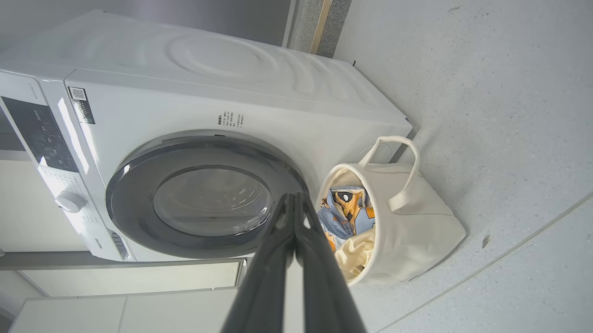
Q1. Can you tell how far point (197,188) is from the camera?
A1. 56.7 cm

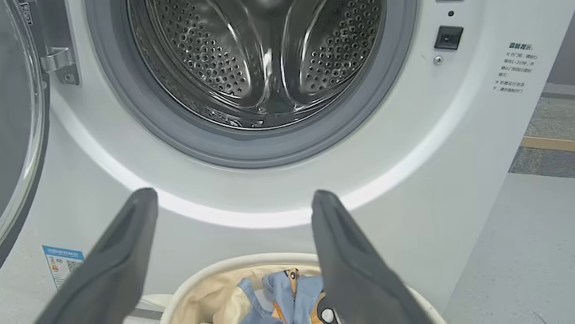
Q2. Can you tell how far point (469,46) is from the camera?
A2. 39.6 cm

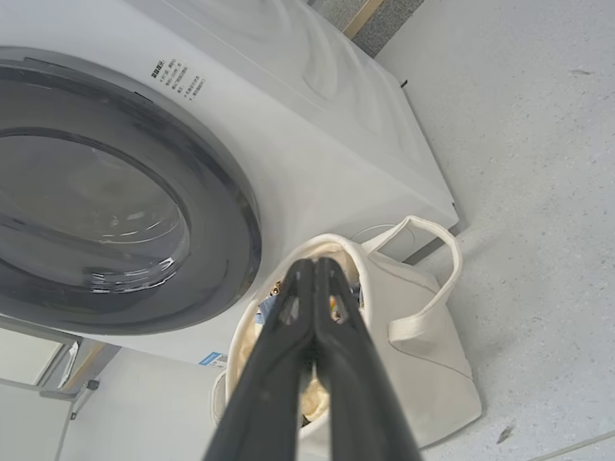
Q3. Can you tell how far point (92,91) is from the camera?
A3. 38.6 cm

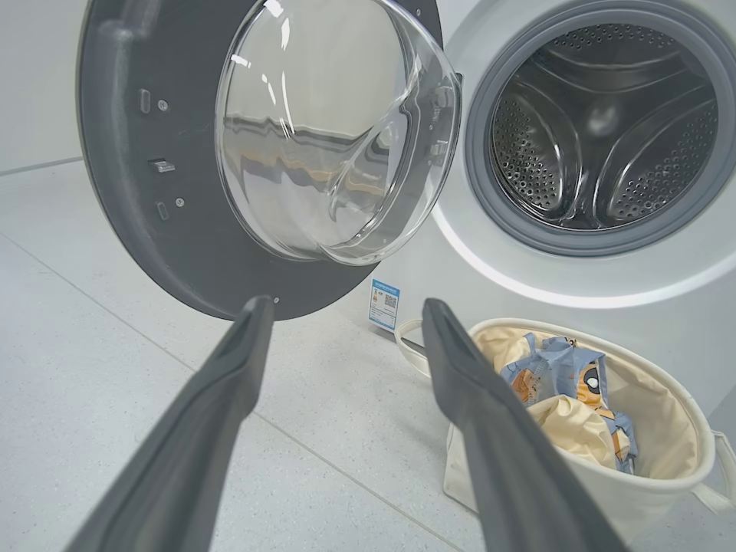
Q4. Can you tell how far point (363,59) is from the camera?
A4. 38.8 cm

